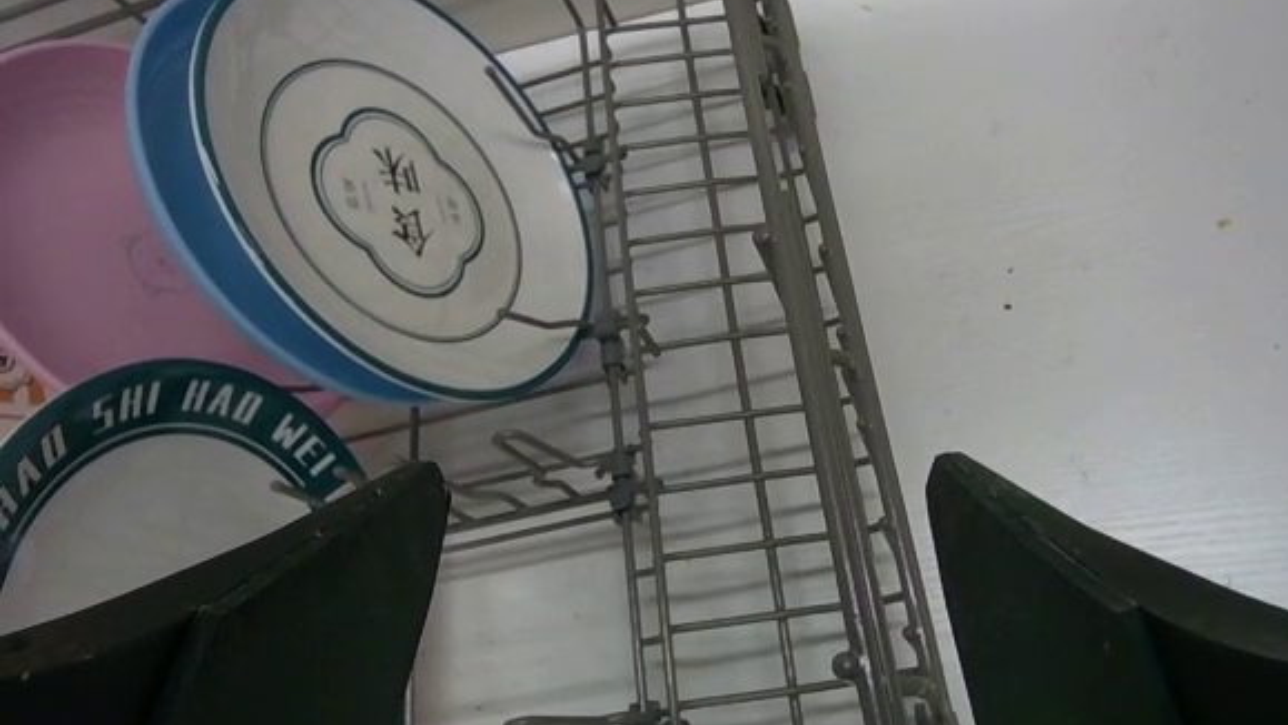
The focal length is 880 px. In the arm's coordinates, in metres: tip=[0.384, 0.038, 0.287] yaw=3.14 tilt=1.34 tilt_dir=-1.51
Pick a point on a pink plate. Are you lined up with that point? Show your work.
Pink plate: pixel (90, 181)
Spot straight below the gripper: (862, 668)
Error right in the picture ≈ -0.275 m
Error up in the picture ≈ 0.177 m
Picture right, in the arm's axes = (cos(yaw), sin(yaw)) = (cos(3.14), sin(3.14)) = (-1.000, 0.002)
Picture up, in the arm's axes = (-sin(yaw), cos(yaw)) = (-0.002, -1.000)
Move = error right * picture right + error up * picture up = -0.275 * (-1.000, 0.002) + 0.177 * (-0.002, -1.000) = (0.275, -0.178) m
New position = tip + move = (0.384, 0.038) + (0.275, -0.178) = (0.659, -0.140) m
Distance to move = sqrt(0.275^2 + (-0.178)^2) = 0.328 m
Lined up (within 0.02 m)? 0.328 >= 0.02, so no
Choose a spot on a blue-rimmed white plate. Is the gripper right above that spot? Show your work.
Blue-rimmed white plate: pixel (368, 190)
Spot straight below the gripper: (862, 668)
Error right in the picture ≈ -0.169 m
Error up in the picture ≈ 0.176 m
Picture right, in the arm's axes = (cos(yaw), sin(yaw)) = (cos(3.14), sin(3.14)) = (-1.000, 0.002)
Picture up, in the arm's axes = (-sin(yaw), cos(yaw)) = (-0.002, -1.000)
Move = error right * picture right + error up * picture up = -0.169 * (-1.000, 0.002) + 0.176 * (-0.002, -1.000) = (0.169, -0.176) m
New position = tip + move = (0.384, 0.038) + (0.169, -0.176) = (0.553, -0.138) m
Distance to move = sqrt(0.169^2 + (-0.176)^2) = 0.244 m
Lined up (within 0.02 m)? 0.244 >= 0.02, so no
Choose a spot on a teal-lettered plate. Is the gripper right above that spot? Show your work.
Teal-lettered plate: pixel (134, 468)
Spot straight below the gripper: (862, 668)
Error right in the picture ≈ -0.227 m
Error up in the picture ≈ 0.055 m
Picture right, in the arm's axes = (cos(yaw), sin(yaw)) = (cos(3.14), sin(3.14)) = (-1.000, 0.002)
Picture up, in the arm's axes = (-sin(yaw), cos(yaw)) = (-0.002, -1.000)
Move = error right * picture right + error up * picture up = -0.227 * (-1.000, 0.002) + 0.055 * (-0.002, -1.000) = (0.227, -0.055) m
New position = tip + move = (0.384, 0.038) + (0.227, -0.055) = (0.611, -0.017) m
Distance to move = sqrt(0.227^2 + (-0.055)^2) = 0.234 m
Lined up (within 0.02 m)? 0.234 >= 0.02, so no
